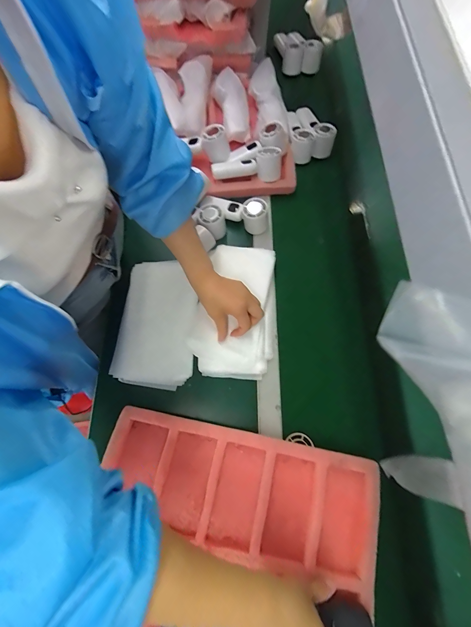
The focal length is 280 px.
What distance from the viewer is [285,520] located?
0.430 meters

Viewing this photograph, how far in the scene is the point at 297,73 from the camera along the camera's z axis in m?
0.791

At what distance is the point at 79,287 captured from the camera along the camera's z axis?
1.429ft

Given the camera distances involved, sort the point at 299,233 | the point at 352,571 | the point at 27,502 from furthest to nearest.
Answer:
the point at 299,233, the point at 352,571, the point at 27,502

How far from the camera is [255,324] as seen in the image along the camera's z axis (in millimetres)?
512

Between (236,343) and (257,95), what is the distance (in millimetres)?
609

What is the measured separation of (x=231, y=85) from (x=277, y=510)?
877 millimetres

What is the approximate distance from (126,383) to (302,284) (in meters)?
0.416

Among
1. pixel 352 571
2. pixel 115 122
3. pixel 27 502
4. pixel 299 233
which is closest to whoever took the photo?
pixel 27 502

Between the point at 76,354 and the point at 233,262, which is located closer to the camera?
the point at 76,354

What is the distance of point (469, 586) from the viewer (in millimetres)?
427

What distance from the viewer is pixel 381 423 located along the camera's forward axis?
48.4 centimetres

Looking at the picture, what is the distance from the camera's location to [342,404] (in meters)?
0.514

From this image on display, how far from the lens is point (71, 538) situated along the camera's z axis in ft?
0.630

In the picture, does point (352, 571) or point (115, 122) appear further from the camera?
point (352, 571)

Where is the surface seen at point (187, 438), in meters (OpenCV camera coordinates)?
(-0.081, 0.212, 0.469)

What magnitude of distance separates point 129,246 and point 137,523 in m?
0.507

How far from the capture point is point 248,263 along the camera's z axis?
579 millimetres

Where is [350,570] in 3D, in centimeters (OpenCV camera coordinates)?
(16.8, 37.6, 40.3)

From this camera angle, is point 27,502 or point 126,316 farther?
point 126,316

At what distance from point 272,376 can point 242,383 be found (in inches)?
2.27

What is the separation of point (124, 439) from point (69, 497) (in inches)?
10.50

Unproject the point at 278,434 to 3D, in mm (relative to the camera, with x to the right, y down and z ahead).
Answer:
(75, 211, 482)
